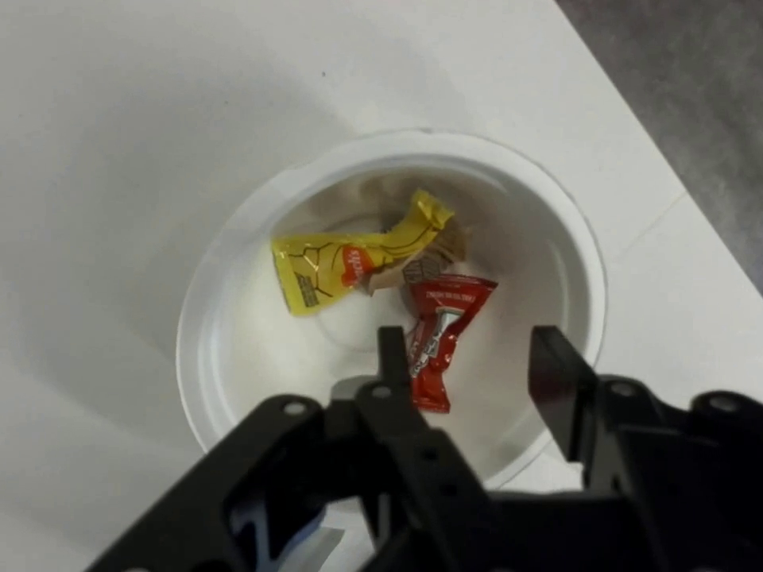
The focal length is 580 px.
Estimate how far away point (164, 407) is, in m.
0.248
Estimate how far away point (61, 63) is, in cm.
19.4
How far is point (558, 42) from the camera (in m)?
0.227
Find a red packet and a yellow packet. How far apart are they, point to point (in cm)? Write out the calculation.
Red packet: pixel (448, 296), depth ≈ 23.9 cm
Yellow packet: pixel (325, 260), depth ≈ 22.5 cm
Offset across the image ≈ 5.1 cm
Depth offset = 23.9 − 22.5 = 1.4 cm
Distance = √(offset across the image² + depth offset²) = √(5.1² + 1.4²) = 5.3 cm
